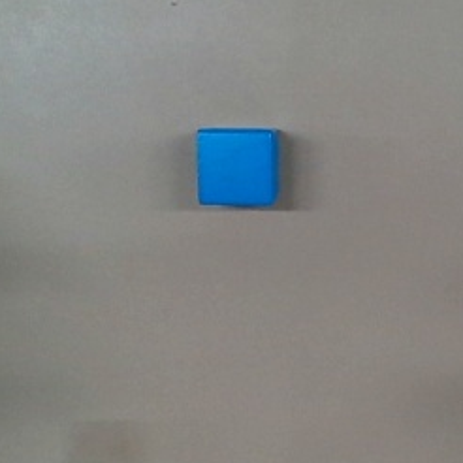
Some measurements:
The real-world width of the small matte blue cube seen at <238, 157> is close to 52 millimeters.
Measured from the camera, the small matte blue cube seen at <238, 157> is 480 millimeters away.
